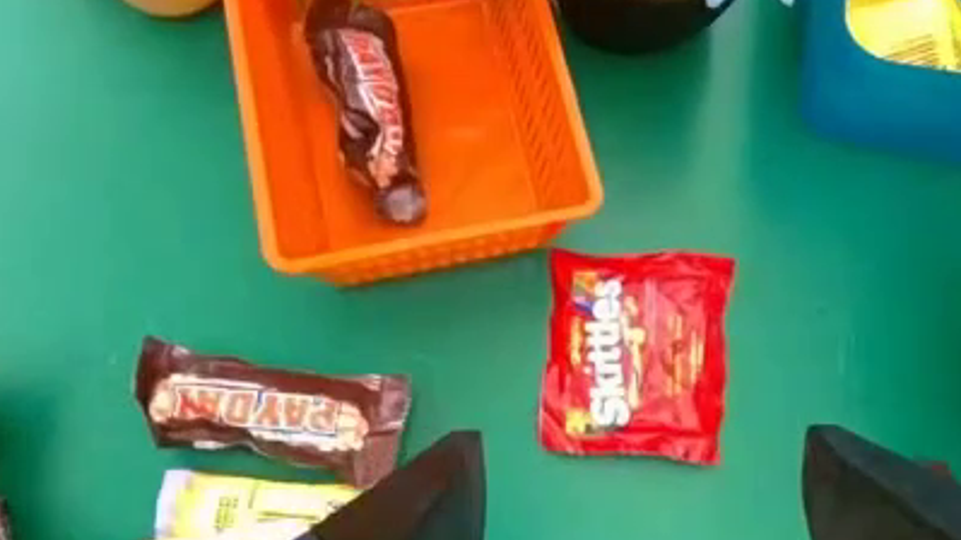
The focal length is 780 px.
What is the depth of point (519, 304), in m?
0.31
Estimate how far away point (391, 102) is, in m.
0.30
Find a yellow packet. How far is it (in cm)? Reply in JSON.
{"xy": [210, 502], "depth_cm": 27.1}
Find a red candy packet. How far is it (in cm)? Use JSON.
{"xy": [632, 401], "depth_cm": 29.6}
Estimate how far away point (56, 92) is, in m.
0.32
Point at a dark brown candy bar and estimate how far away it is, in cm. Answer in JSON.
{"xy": [350, 30], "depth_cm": 30.6}
